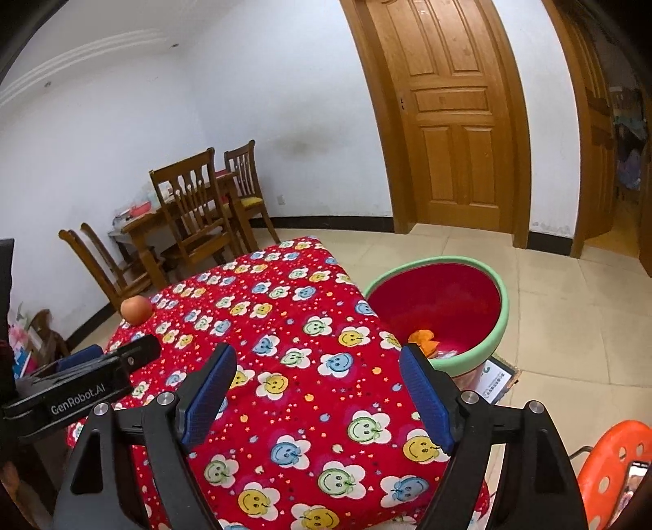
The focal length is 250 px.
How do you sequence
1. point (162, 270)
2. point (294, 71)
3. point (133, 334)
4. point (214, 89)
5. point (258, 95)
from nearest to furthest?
point (133, 334)
point (162, 270)
point (294, 71)
point (258, 95)
point (214, 89)

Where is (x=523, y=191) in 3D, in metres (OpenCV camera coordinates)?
(1.195, -0.515, 1.063)

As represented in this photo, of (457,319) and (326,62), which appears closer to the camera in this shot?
(457,319)

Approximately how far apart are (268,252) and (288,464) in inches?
18.96

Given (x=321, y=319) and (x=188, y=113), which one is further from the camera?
(x=188, y=113)

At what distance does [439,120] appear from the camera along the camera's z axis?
130.4 cm

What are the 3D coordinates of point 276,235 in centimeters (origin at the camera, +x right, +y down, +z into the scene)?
(-37.5, -36.5, 208.9)

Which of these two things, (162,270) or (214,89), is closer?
(162,270)

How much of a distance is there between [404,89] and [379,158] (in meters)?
0.568

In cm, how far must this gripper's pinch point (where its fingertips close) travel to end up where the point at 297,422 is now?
13.2

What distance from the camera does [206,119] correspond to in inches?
87.18

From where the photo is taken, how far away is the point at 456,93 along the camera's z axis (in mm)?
1116

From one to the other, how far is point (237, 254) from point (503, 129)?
1935 millimetres

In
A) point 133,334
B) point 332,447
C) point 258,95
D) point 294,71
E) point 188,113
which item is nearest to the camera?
point 332,447

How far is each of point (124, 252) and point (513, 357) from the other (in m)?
2.954

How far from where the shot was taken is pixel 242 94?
1804 millimetres

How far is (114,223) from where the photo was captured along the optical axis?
5.672ft

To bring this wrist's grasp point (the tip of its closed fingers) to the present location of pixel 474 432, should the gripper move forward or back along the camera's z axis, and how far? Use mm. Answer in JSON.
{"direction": "back", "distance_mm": 73}

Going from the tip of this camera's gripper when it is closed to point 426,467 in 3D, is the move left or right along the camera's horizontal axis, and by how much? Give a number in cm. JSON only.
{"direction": "right", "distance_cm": 8.1}

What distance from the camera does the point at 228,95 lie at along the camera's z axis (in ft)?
6.158

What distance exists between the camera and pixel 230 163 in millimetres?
1967

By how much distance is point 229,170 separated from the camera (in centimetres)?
199.0

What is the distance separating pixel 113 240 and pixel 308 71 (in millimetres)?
2269

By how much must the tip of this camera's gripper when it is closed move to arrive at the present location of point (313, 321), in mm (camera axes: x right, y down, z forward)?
(-10, 20, 207)

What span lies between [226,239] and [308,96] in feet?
4.033

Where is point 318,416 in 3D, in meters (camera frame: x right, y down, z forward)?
(-0.002, 0.130, 0.214)

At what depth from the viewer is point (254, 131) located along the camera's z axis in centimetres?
199.5
